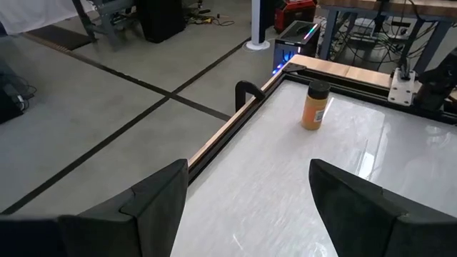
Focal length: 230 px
Input: Let's figure out how wide the orange jar is. Answer in inches.
Output: Approx. 1.8 inches.
Input: Estimate the real-world distance between the orange jar at (313, 106) and the black clamp at (243, 91). Answer in inches.
Output: Approx. 8.7 inches.
Input: hey which is further back, the orange jar or the black clamp
Output: The black clamp.
Input: What does the orange jar measure lengthwise, in inches?
Output: Approx. 4.6 inches.
